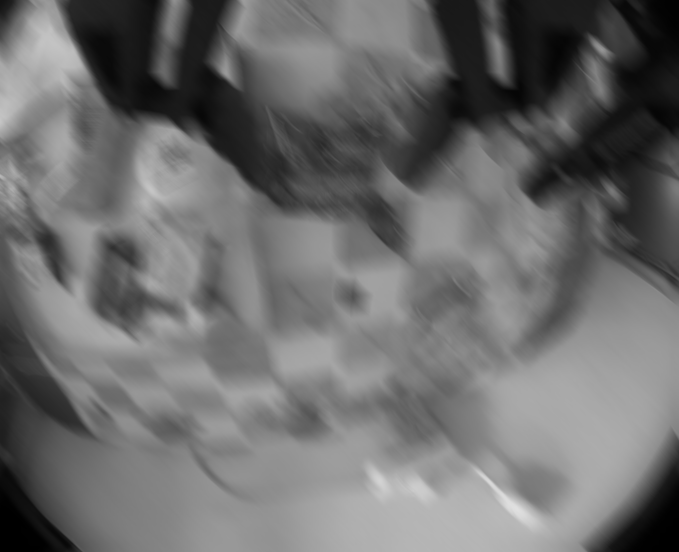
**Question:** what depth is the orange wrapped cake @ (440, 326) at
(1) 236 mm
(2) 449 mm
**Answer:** (1)

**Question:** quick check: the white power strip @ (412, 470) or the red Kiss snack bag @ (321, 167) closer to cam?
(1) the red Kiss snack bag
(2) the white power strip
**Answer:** (1)

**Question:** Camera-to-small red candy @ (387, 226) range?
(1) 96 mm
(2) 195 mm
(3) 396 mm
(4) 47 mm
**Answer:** (2)

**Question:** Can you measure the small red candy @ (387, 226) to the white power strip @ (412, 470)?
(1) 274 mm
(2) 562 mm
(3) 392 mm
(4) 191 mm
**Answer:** (1)

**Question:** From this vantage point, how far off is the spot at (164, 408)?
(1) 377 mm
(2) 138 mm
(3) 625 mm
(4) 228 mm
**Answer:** (4)

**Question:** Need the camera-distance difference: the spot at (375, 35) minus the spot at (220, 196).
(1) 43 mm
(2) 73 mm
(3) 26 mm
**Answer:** (3)

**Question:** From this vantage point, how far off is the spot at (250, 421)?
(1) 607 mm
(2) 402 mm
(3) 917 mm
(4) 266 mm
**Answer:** (4)

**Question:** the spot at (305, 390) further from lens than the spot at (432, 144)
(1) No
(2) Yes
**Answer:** (2)

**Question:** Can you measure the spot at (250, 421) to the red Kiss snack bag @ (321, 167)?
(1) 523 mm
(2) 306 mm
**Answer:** (2)

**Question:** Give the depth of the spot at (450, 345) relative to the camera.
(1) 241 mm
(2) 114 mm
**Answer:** (1)

